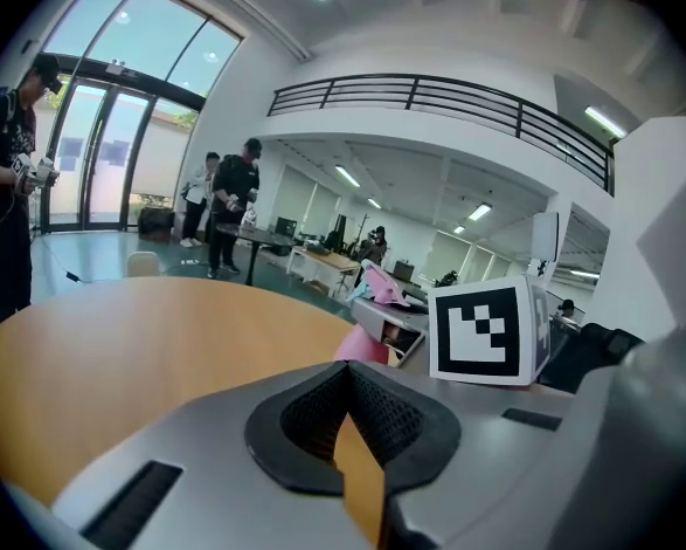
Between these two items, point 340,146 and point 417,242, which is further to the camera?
point 417,242

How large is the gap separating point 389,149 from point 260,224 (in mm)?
3411

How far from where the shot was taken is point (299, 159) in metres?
4.316

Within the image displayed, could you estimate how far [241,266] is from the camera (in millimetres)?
2586

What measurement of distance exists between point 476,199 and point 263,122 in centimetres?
454.3

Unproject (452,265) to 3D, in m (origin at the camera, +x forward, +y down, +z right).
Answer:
(4.880, -0.305, 3.361)

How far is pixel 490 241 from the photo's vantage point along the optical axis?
4.292 metres

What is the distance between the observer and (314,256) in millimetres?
2694

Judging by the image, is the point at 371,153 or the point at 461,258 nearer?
the point at 371,153

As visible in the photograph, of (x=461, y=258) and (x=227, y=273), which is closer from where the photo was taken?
(x=227, y=273)

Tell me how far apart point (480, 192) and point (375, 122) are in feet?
7.113

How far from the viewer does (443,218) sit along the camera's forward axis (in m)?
4.830

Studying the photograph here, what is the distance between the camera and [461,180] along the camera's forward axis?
2479mm

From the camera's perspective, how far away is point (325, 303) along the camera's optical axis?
2.483 meters

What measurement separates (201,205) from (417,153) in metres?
3.511

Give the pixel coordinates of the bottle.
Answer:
(364,345)

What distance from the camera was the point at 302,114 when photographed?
2.355m

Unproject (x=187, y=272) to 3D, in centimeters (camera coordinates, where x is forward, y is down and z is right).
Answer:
(176.4, -3.6, -190.4)
